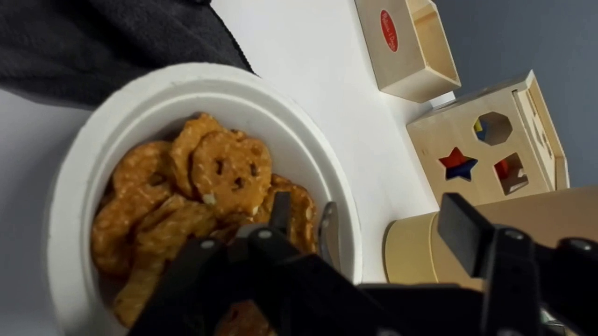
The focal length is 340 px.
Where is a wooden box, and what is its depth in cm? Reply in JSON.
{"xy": [487, 143], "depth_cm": 40.9}
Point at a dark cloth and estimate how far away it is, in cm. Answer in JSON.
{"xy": [81, 45], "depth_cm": 16.1}
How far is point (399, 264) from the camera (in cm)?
31.1
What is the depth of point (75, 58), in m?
0.157
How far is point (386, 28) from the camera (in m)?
0.414
